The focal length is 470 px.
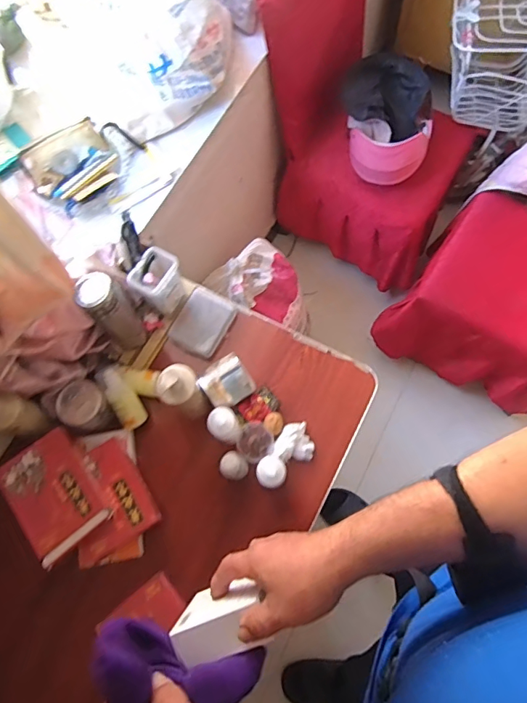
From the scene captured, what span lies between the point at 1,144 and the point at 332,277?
1.105 meters

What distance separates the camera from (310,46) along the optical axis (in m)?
1.149

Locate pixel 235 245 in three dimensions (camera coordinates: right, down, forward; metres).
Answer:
(-0.081, -0.305, 1.341)

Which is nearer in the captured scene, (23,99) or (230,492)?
(230,492)

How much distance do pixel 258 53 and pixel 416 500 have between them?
113.6cm

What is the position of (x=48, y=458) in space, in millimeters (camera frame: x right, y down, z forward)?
(-349, 174, 756)

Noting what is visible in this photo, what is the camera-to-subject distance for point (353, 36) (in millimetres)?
1301

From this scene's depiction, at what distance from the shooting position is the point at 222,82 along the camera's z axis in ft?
3.312

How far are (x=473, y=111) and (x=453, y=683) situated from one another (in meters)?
1.495

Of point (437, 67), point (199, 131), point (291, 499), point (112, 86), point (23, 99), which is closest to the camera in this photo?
point (291, 499)

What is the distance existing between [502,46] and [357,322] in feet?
2.970

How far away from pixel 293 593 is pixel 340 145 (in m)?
1.289

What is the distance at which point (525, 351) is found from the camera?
4.036ft

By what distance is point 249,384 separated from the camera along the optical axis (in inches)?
31.41

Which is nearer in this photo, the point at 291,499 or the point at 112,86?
the point at 291,499

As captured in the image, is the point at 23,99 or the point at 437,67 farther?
the point at 437,67

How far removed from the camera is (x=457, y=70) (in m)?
1.271

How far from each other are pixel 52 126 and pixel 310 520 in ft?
3.094

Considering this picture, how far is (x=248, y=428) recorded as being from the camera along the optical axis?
81.9 centimetres

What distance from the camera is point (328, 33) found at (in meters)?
1.190

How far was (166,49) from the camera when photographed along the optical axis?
877mm

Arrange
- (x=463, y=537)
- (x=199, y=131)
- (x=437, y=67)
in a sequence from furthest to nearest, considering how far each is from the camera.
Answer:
(x=437, y=67)
(x=199, y=131)
(x=463, y=537)

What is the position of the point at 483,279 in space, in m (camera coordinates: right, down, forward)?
(0.585, -0.191, 1.240)
